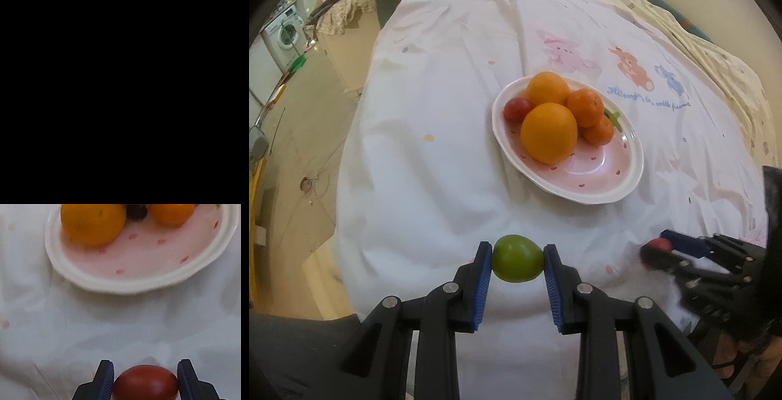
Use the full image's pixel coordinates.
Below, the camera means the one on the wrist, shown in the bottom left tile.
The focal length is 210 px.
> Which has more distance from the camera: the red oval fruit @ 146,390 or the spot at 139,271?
The spot at 139,271
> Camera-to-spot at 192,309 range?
16.5 centimeters
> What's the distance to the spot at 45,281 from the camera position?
21.8 centimeters
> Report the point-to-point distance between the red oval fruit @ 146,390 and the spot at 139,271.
10.8 centimeters
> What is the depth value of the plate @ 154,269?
18.2 centimeters
